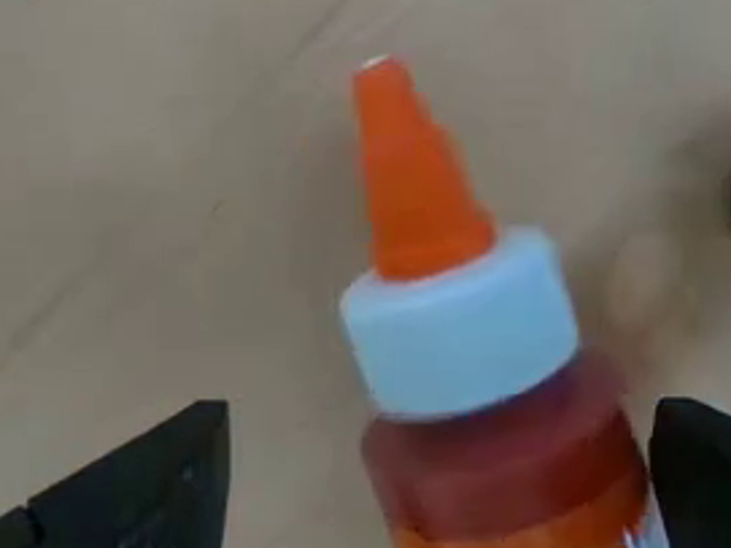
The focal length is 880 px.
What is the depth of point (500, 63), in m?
0.12
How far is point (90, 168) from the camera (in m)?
0.12
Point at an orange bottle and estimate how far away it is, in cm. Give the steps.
Position in the image: (505, 465)
Edges: (367, 466), (619, 386)
Size in pixels = sqrt((619 - 367)^2 + (466 - 386)^2) = 264 px
True size ≈ 3.1 cm
Depth = focal length * true size / size in pixels = 880 * 3.1 / 264 = 10.3 cm
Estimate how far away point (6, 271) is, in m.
0.12
